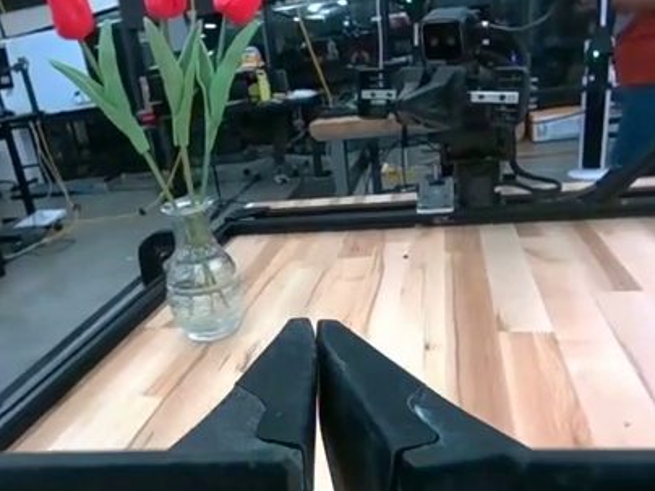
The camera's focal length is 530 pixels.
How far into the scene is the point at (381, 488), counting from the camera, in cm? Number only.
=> 6.5
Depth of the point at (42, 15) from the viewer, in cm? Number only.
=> 515.2
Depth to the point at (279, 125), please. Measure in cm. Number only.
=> 458.1
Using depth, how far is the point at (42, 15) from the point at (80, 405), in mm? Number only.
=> 6036
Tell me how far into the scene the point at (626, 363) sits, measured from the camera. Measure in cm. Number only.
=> 41.3
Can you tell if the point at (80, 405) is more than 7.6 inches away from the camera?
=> Yes
